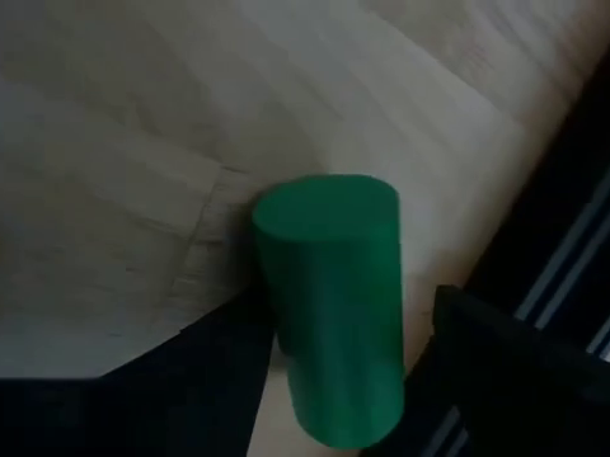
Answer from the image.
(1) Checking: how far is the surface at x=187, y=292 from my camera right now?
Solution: 9.0 centimeters
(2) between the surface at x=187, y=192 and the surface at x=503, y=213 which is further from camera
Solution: The surface at x=503, y=213
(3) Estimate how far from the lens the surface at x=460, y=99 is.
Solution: 10.0 centimeters
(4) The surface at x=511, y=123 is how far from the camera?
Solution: 10.9 centimeters
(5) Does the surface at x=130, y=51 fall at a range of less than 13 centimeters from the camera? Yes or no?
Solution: Yes
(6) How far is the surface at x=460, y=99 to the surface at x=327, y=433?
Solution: 8.7 centimeters
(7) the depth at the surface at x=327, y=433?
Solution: 9.6 centimeters
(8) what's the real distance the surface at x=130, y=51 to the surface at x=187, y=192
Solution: 2.6 centimeters
